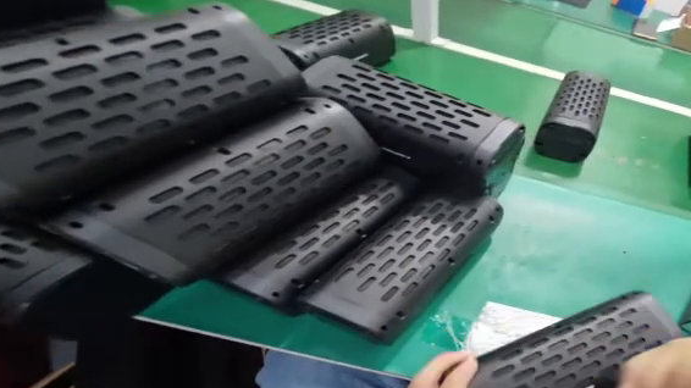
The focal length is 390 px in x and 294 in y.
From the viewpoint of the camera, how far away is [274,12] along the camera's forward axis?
0.990m

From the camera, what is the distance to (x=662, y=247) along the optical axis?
43.9cm

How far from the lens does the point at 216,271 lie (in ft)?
1.331

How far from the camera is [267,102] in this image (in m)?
0.405

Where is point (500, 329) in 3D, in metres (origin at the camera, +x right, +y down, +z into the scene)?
(0.153, 0.202, 0.403)

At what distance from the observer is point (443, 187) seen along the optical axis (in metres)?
0.456

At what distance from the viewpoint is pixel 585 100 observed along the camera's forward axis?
22.60 inches

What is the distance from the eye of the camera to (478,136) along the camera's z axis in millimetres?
374

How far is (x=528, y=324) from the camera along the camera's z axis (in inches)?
15.65

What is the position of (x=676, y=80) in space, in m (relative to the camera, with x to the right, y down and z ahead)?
(1.039, -0.558, 1.056)

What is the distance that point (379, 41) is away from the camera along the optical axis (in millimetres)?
801

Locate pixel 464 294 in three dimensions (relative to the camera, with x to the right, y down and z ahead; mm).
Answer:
(123, 158, 451)

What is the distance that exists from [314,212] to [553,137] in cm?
38.0
